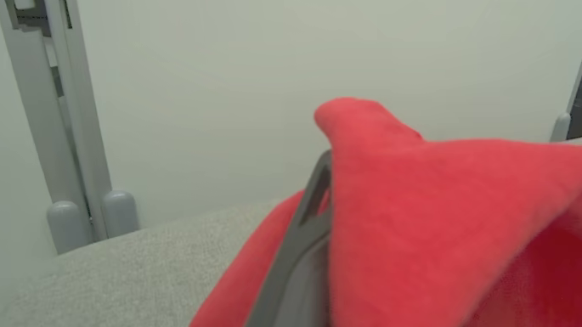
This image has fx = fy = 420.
How far off is the surface at (442, 6) from whoever took this picture in cm? Answer: Depth: 67.3 centimeters.
Of the surface at (13, 74) and the surface at (99, 278), which one is farther from the camera? Answer: The farther one is the surface at (13, 74).
Can you tell if the surface at (152, 284) is more than 10 centimeters away from the camera? (Y/N) Answer: Y.
how much deeper in the frame is the surface at (268, 173) than the surface at (174, 34)
(Unit: cm) Answer: About 15.3 centimeters further away.
How much is the distance from the surface at (442, 6) to the surface at (152, 284) in cm? Answer: Around 61.9 centimeters, point to point.
Estimate the camera's range to the surface at (367, 8). (Unit: cm) Answer: Close to 62.6 centimeters.
